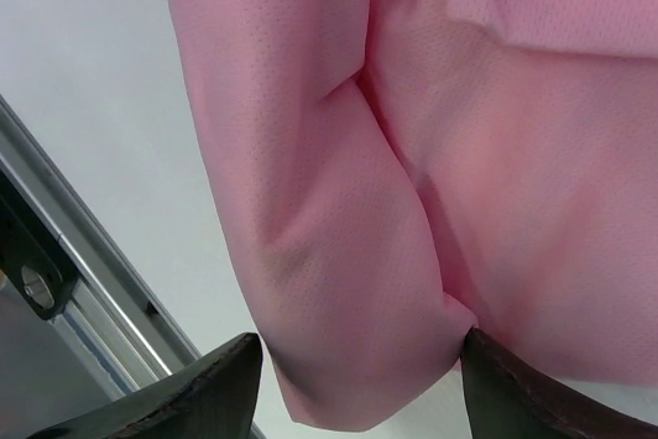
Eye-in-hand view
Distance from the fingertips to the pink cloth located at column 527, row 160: 2.8 inches.
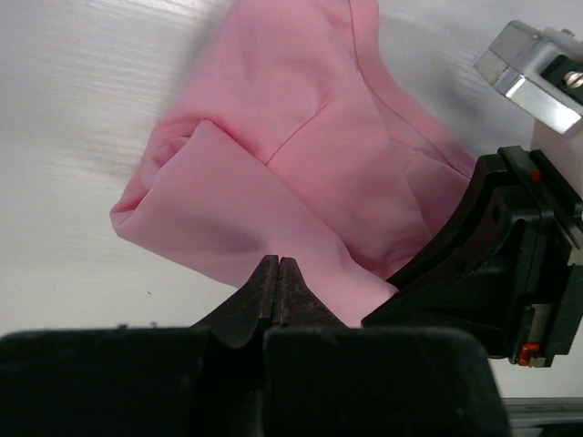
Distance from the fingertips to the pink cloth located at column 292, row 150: 3.3 inches.
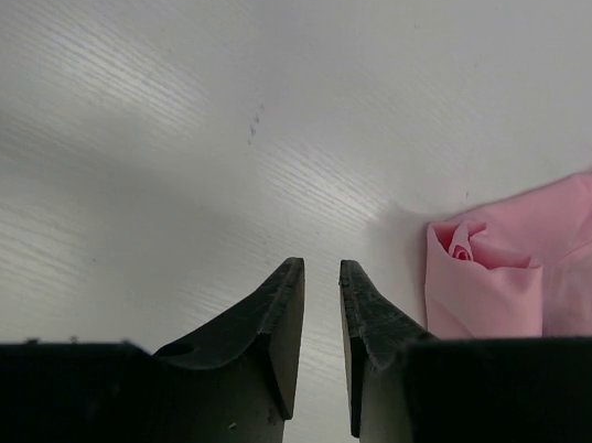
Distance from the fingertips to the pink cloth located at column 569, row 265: 13.4 inches.
